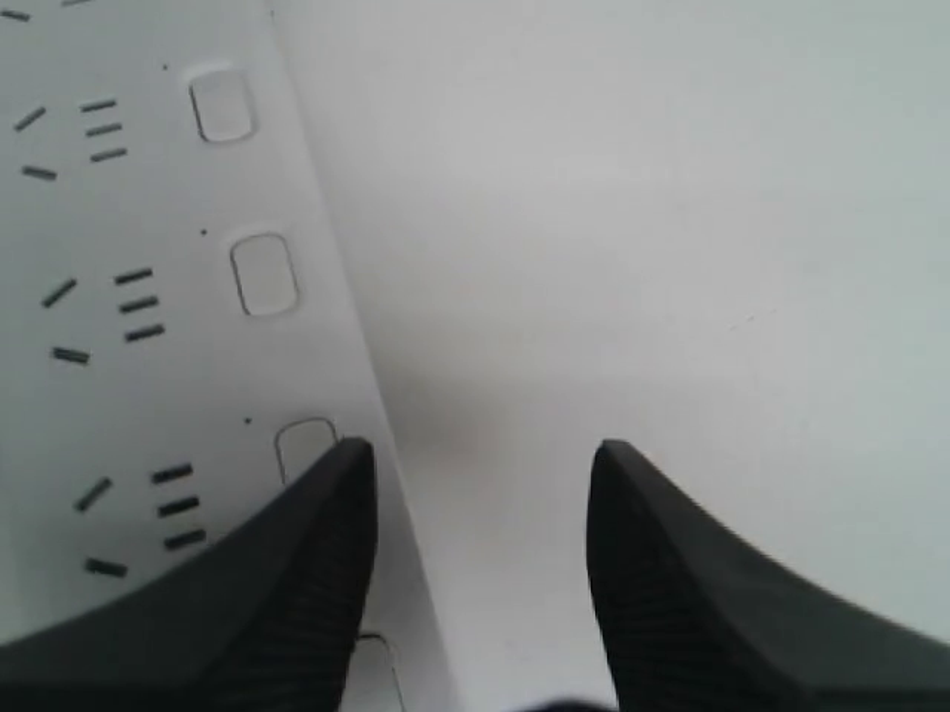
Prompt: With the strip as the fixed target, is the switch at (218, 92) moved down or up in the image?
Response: down

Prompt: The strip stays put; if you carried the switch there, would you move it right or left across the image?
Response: left

